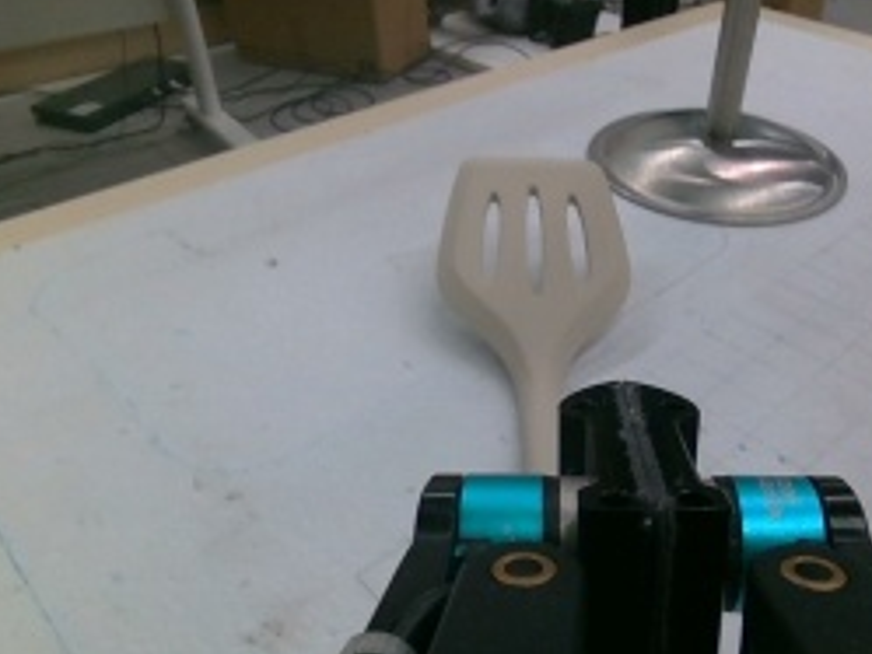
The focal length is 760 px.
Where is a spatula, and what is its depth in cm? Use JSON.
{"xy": [558, 295], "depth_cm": 30.3}
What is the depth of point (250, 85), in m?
2.173
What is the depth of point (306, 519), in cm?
24.1
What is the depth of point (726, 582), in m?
0.076
